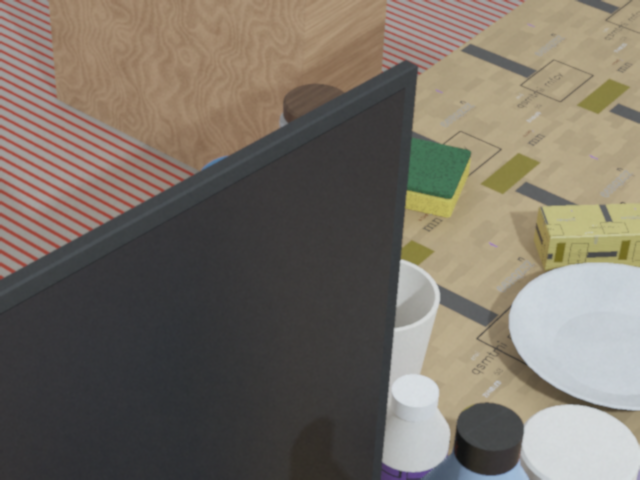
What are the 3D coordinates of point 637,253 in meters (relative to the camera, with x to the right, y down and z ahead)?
(0.265, 0.011, 1.231)

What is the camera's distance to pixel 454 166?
1.304 meters

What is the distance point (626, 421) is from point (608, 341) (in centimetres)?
8.5

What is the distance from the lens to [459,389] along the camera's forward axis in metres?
1.117

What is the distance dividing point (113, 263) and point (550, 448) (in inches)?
15.51

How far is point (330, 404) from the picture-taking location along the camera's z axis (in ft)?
2.556

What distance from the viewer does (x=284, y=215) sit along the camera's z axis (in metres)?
0.666

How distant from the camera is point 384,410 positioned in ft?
2.724

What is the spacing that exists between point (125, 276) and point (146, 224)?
2.3 cm

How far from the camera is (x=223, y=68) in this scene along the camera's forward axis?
2.397m

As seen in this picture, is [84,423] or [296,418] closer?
[84,423]

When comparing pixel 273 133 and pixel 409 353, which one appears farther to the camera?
pixel 409 353

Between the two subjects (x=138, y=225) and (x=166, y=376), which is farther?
(x=166, y=376)

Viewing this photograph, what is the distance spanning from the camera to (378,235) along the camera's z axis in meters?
0.736

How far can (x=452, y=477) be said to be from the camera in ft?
2.165

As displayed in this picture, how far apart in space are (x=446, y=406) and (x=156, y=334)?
1.648 feet

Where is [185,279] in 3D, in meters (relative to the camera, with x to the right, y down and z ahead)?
(-0.058, 0.017, 0.633)
